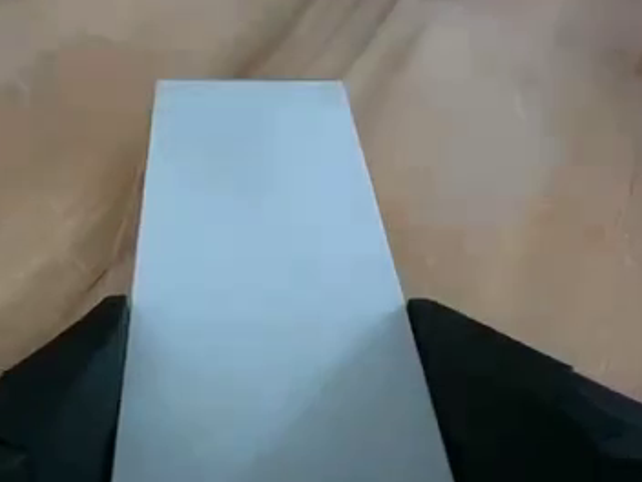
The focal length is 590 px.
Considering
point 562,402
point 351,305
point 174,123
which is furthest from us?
point 174,123

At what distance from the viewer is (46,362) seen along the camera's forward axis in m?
0.07

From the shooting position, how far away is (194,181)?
0.12 m

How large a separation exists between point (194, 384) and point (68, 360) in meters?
0.02

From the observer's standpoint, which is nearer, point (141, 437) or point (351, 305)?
point (141, 437)

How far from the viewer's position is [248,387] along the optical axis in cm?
9.0

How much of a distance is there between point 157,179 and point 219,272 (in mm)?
27

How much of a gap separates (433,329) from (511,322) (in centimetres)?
6.5

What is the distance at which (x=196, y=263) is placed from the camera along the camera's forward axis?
0.339ft

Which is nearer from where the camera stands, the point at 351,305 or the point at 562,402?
the point at 562,402

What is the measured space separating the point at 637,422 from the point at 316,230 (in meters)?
0.06

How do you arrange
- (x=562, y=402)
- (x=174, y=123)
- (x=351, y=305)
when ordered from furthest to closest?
(x=174, y=123), (x=351, y=305), (x=562, y=402)

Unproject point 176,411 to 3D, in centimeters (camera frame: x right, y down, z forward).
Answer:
(-2.1, 2.5, 8.5)

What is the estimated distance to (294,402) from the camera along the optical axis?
0.09 metres

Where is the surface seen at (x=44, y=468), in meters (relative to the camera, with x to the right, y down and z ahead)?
(-0.032, 0.026, 0.065)

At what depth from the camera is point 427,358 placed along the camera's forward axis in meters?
0.10

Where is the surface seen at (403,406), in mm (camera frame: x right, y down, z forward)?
(12, 25, 93)

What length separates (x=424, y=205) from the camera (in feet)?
0.60

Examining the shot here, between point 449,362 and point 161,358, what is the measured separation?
0.04m

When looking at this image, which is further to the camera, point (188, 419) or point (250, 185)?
point (250, 185)

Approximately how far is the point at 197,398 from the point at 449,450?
0.04 metres

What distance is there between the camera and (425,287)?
0.16 metres

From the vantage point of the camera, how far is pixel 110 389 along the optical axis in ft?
0.29
